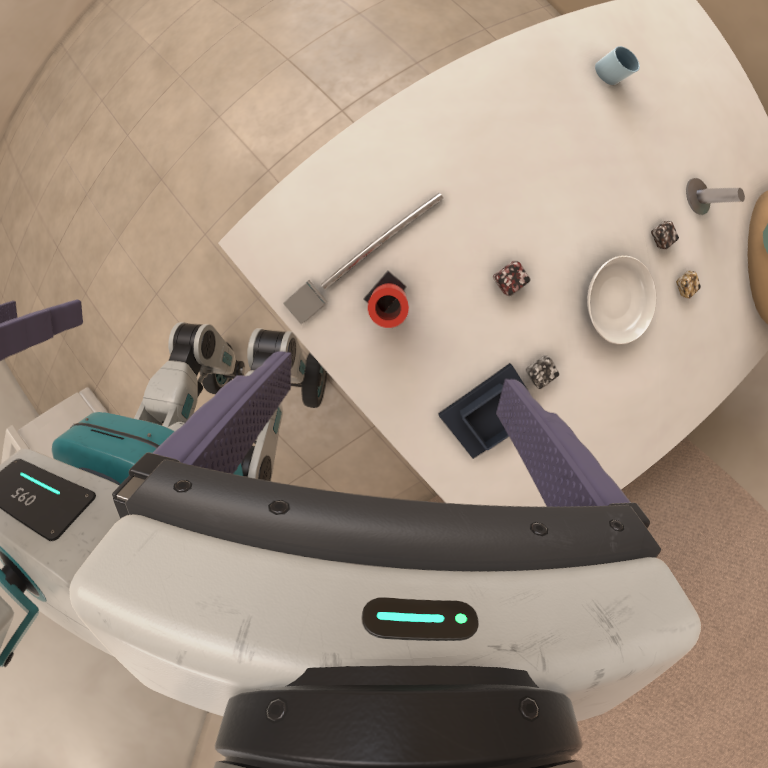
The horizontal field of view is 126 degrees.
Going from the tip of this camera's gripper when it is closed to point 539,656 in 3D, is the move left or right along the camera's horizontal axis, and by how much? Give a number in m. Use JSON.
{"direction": "right", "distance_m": 0.017}

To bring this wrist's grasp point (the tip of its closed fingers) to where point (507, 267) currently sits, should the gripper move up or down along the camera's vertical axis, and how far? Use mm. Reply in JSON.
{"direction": "up", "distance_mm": 139}

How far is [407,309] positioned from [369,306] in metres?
0.041

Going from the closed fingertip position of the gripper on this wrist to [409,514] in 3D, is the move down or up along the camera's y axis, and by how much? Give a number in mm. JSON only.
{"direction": "down", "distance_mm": 29}

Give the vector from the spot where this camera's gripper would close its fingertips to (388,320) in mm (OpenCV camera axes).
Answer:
(-3, -68, 165)

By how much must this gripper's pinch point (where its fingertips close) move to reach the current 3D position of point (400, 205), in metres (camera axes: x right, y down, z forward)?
(0.011, -0.211, 0.169)

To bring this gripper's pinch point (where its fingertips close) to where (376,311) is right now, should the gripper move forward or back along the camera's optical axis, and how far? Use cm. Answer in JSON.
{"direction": "forward", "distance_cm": 16.9}

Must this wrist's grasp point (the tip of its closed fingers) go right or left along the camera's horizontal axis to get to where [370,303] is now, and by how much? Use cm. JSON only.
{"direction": "left", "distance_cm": 2.2}

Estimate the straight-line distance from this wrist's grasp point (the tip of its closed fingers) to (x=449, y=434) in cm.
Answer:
29.9

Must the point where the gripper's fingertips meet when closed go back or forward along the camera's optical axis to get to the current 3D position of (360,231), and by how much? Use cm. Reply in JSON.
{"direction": "forward", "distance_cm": 18.2}

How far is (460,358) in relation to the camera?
445 mm

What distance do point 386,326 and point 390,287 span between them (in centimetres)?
4.3

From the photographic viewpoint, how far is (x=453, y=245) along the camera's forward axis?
39.3 centimetres

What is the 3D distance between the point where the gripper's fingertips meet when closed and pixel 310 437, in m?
1.327

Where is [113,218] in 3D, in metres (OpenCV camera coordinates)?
(-1.215, -0.743, 1.117)

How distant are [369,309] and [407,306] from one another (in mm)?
41

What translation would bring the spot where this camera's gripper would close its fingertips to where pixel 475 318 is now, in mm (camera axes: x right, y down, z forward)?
(107, -82, 217)

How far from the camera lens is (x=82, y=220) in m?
1.107

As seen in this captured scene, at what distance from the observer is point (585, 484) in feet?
0.349

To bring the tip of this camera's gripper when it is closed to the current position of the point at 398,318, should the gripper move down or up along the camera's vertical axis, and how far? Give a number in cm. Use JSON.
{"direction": "up", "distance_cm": 7.0}
